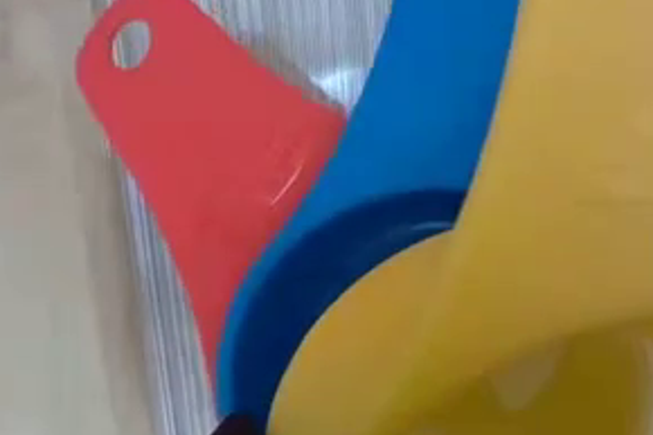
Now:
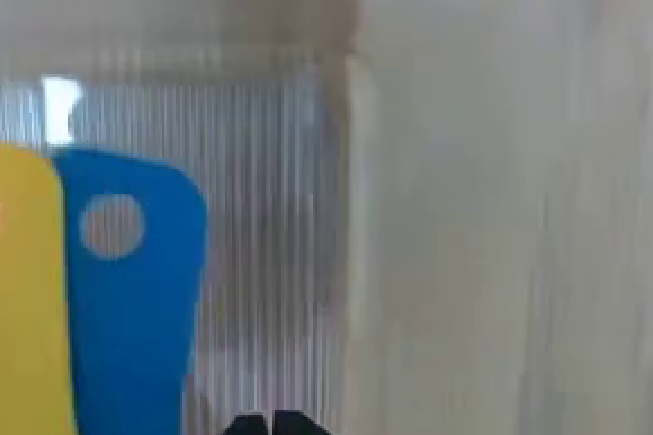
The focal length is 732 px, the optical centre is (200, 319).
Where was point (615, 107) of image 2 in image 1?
out of view
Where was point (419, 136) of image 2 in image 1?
out of view
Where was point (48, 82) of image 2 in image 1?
out of view
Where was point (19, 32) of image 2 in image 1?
out of view
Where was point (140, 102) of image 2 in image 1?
out of view
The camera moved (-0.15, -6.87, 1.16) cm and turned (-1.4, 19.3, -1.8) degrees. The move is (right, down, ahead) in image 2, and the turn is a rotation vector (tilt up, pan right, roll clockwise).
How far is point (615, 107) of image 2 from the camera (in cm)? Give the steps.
In image 1: out of view, so can't triangulate
Depth by eye ≈ 15.6 cm
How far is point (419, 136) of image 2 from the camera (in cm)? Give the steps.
In image 1: out of view, so can't triangulate
Depth by eye ≈ 15.7 cm
